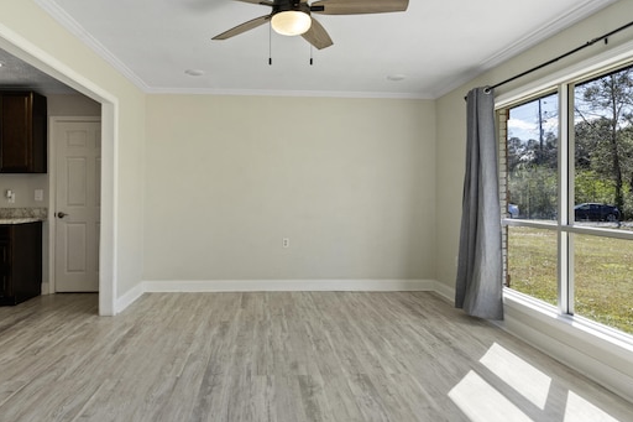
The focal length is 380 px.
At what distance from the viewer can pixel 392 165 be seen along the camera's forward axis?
5.06 metres

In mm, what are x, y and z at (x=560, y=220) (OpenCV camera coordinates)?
(1919, 76, 3123)

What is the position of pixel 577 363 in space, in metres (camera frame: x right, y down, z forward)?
(1.84, 1.08, 2.83)

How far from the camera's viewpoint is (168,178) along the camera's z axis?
4704 mm

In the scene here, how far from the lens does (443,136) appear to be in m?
4.90

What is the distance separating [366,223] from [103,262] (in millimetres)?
3138

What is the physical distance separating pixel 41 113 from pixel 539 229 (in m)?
5.53

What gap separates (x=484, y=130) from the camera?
371 cm

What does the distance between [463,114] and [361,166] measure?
4.39ft

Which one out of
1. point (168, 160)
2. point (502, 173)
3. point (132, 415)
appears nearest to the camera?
point (132, 415)

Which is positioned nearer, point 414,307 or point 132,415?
point 132,415

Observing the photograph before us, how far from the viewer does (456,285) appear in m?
4.12

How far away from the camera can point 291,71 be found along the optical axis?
402 centimetres

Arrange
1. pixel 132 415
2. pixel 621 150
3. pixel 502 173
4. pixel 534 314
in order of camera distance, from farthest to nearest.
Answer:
pixel 502 173 → pixel 534 314 → pixel 621 150 → pixel 132 415

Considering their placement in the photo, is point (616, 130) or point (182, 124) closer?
point (616, 130)

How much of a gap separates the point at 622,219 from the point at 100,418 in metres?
3.45

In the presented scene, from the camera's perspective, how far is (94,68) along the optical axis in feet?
10.9

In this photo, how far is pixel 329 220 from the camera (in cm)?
497

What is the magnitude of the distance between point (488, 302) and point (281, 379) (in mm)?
2196

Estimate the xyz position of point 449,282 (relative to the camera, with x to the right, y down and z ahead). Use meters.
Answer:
(1.60, 0.87, 4.73)

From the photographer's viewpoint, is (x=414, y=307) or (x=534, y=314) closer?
(x=534, y=314)

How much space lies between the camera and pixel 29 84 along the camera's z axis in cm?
425

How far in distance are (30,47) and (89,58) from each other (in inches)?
34.6
